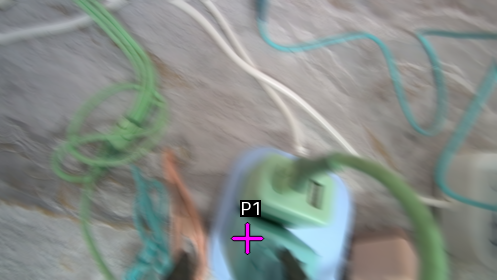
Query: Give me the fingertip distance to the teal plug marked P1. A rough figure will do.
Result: 12 mm.
